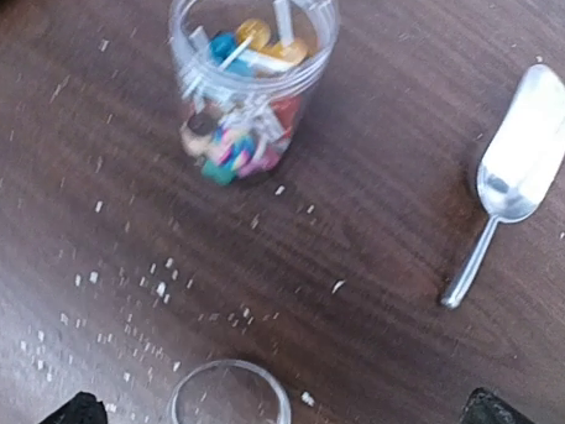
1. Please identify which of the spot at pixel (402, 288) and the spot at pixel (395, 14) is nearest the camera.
the spot at pixel (402, 288)
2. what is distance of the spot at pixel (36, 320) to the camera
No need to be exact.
0.21 metres
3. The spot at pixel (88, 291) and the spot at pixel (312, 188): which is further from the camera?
the spot at pixel (312, 188)
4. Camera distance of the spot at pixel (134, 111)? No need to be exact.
0.25 metres
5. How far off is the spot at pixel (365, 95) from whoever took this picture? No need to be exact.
0.28 metres
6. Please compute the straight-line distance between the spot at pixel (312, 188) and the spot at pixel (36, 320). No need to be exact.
0.18 metres
